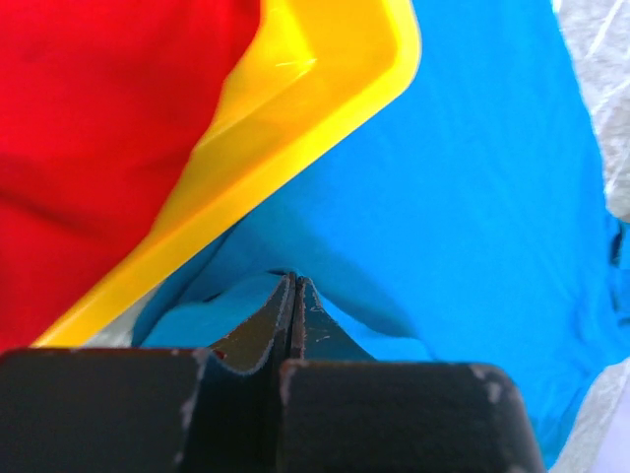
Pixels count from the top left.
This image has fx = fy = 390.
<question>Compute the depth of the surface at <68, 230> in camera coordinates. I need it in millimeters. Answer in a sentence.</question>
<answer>The z-distance from the camera to the surface at <68, 230> is 122 mm.</answer>
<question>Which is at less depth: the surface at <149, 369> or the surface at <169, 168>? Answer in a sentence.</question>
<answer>Between the surface at <149, 369> and the surface at <169, 168>, the one more in the foreground is the surface at <149, 369>.</answer>
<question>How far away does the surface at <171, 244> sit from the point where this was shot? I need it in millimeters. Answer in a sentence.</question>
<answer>In camera coordinates, the surface at <171, 244> has a depth of 129 mm.</answer>
